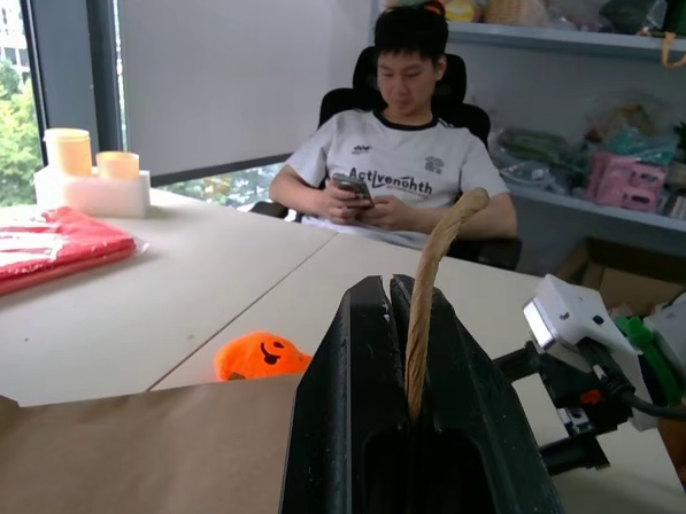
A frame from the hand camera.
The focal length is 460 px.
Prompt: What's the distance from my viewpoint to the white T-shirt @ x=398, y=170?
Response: 104.5 centimetres

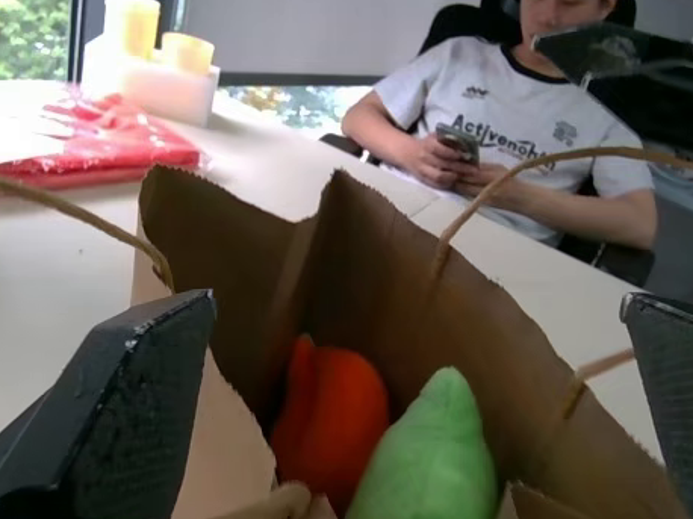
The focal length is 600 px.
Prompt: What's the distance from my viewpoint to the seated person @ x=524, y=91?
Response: 102.4 centimetres

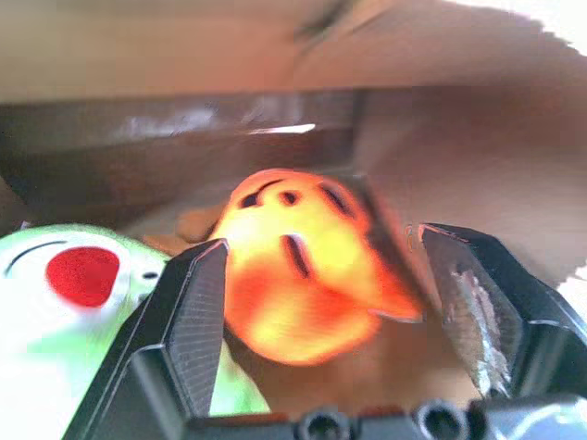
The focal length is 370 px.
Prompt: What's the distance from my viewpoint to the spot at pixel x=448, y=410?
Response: 6.1 centimetres

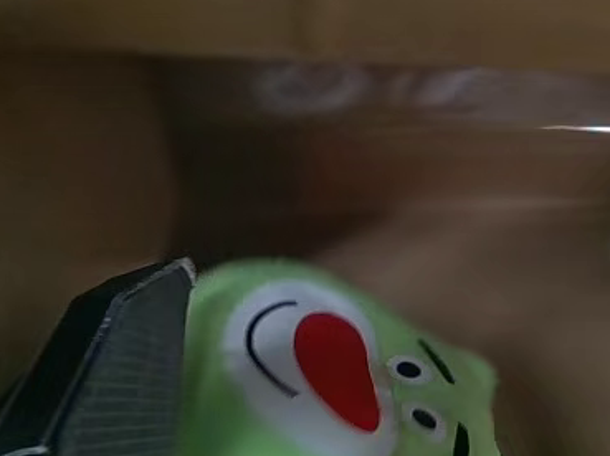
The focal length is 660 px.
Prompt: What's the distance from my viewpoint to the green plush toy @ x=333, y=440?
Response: 11.1 centimetres

